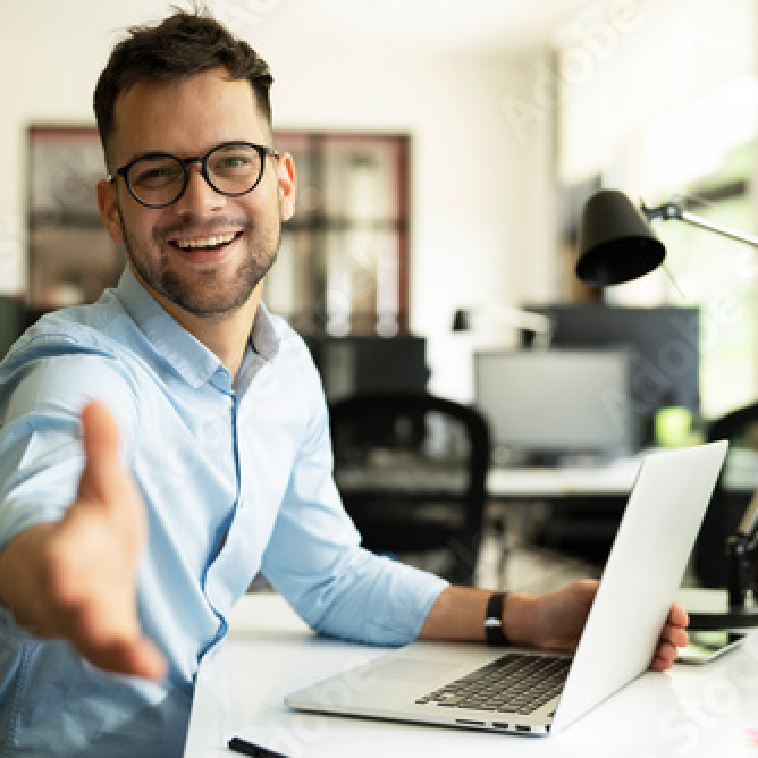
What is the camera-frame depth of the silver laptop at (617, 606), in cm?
92.7
